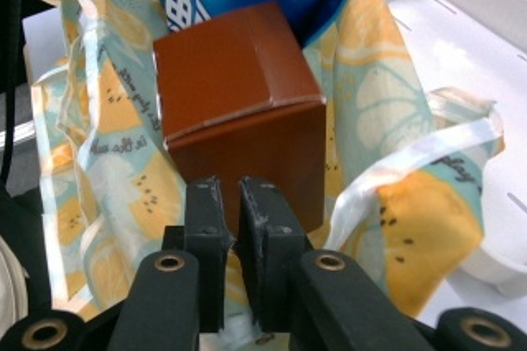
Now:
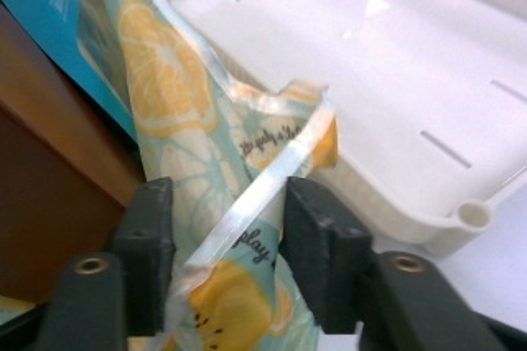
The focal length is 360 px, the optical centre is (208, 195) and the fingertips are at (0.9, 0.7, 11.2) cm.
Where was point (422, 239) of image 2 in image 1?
[497, 279]
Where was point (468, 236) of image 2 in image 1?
out of view
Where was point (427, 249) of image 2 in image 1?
[498, 289]
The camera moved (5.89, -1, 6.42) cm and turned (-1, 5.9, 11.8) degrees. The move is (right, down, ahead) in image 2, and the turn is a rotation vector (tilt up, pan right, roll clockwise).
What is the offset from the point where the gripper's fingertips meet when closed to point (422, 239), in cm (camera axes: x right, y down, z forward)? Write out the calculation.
Same point in image 1: (497, 279)
Lens distortion: small, but there's too little parallax to triangulate reliably
Estimated depth: about 18.7 cm
Right of the camera: about 11.3 cm
Down from the camera: about 2.3 cm
Offset = (right, down, depth) - fingertips = (11.3, 2.3, 18.7) - (0.9, 0.7, 11.2) = (10.4, 1.6, 7.5) cm
If I closed now, would that point be between the fingertips? no
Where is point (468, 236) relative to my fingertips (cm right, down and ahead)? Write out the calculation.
Same point in image 1: out of view, so can't triangulate
Estimated depth: about 16.5 cm
Right of the camera: about 12.1 cm
Down from the camera: about 1.9 cm
Offset = (right, down, depth) - fingertips = (12.1, 1.9, 16.5) - (0.9, 0.7, 11.2) = (11.2, 1.2, 5.3) cm
If I closed now, would that point be between the fingertips? no
